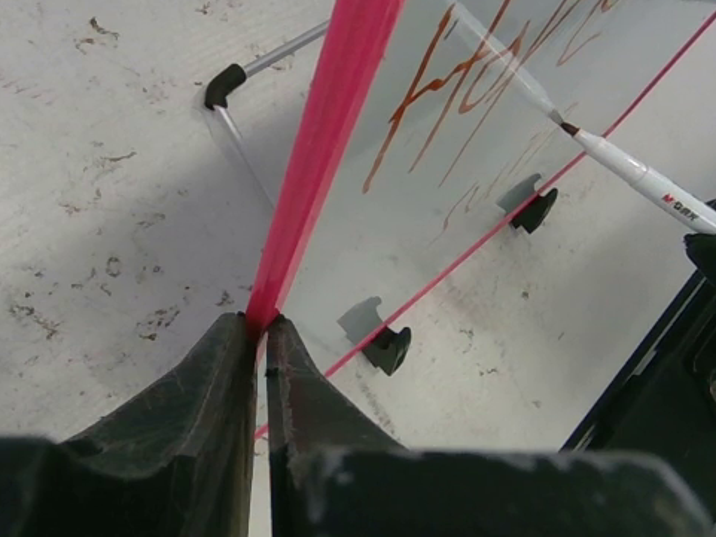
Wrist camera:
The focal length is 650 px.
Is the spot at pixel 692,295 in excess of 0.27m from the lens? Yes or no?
Yes
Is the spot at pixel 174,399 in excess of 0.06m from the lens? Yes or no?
Yes
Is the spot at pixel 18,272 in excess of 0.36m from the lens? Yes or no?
No
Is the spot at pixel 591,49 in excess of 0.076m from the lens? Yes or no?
Yes
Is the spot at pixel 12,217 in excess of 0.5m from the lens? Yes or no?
No
